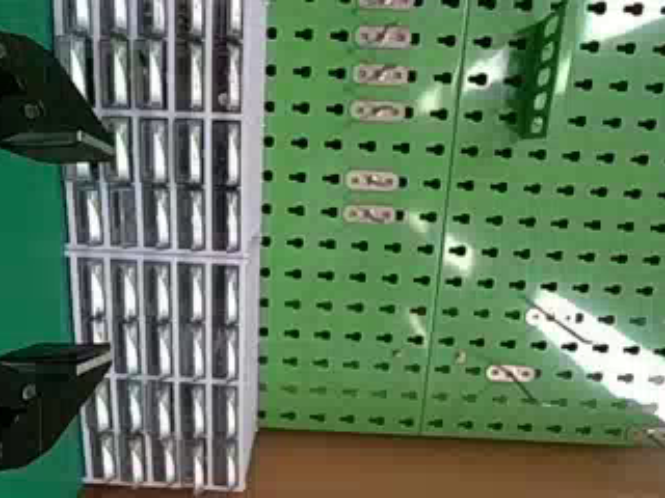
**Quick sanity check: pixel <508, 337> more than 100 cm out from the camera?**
no

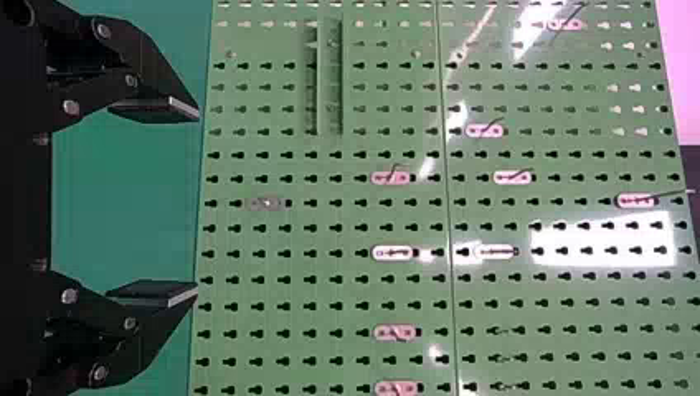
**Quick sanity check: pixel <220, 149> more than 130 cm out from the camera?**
no

